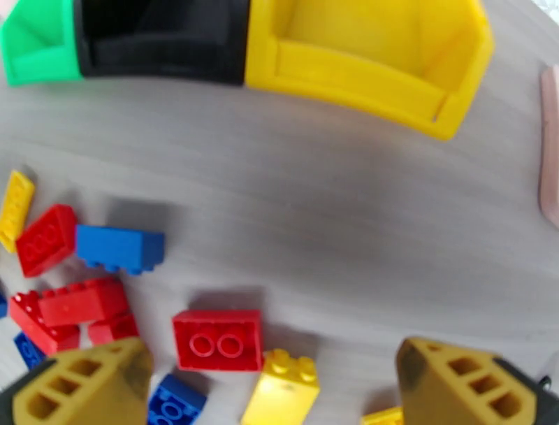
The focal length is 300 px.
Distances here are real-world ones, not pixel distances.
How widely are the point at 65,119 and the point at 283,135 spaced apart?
17.8cm

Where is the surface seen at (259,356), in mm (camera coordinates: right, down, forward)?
(-9, 74, 141)

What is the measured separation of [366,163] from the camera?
167 mm

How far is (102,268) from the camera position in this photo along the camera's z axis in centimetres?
16.9

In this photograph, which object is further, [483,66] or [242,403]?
[242,403]

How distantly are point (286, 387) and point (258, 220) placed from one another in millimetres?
94

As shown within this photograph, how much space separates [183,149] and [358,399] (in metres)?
0.20

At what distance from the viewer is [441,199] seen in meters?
0.16

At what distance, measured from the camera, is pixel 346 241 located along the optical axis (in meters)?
0.17

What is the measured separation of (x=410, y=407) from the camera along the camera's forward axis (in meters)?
0.07

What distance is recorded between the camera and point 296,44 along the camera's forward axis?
4.83 inches

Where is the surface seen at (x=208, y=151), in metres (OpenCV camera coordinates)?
(-0.041, -0.039, 0.171)

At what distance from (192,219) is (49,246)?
113mm

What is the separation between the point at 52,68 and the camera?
141mm

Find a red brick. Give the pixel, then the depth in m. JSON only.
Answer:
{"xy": [216, 340], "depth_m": 0.146}

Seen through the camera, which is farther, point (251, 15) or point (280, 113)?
point (280, 113)

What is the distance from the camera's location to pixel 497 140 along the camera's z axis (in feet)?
0.54
